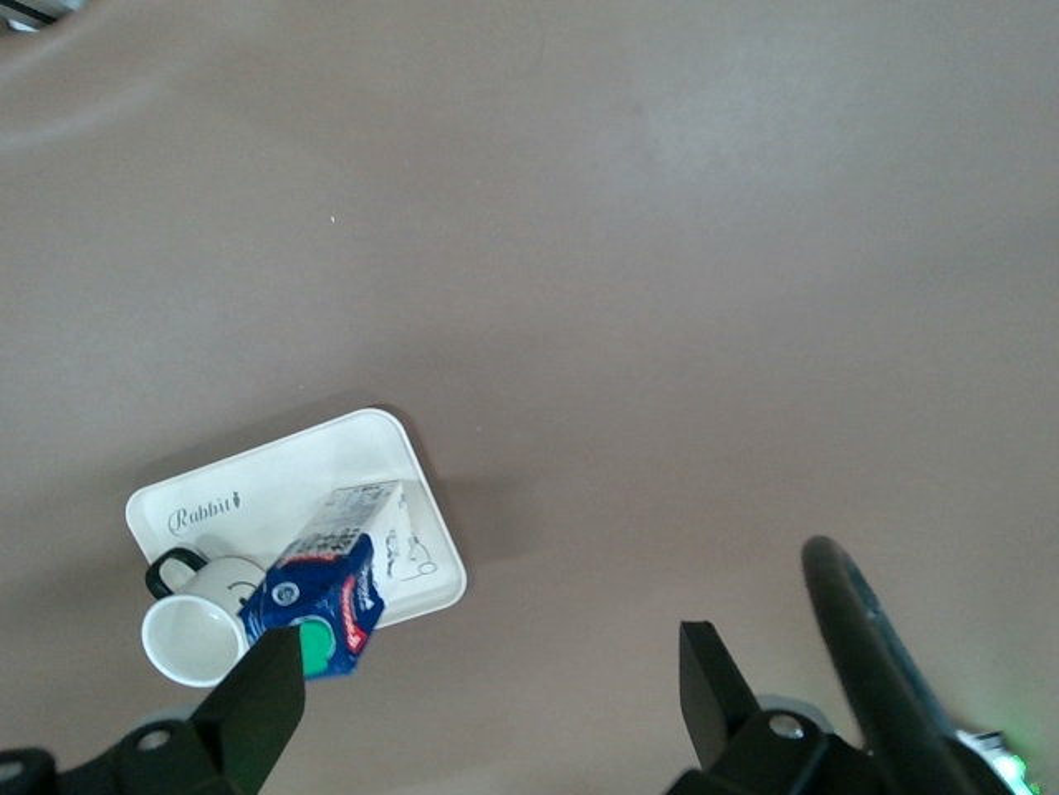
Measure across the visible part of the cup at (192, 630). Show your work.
Real size ≈ 11.3 cm
Opposite edges: (180, 683), (208, 561)
Size in pixels = √((208 − 180)² + (683 − 561)²) = 125 px
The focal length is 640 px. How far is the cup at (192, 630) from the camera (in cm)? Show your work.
Depth = focal length × real size / size in pixels = 640 × 11.3 / 125 = 57.9 cm
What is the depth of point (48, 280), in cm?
59.9
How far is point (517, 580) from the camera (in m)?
0.654
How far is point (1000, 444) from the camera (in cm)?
59.4
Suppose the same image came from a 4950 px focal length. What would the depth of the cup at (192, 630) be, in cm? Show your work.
Depth = focal length × real size / size in pixels = 4950 × 11.3 / 125 = 447.5 cm
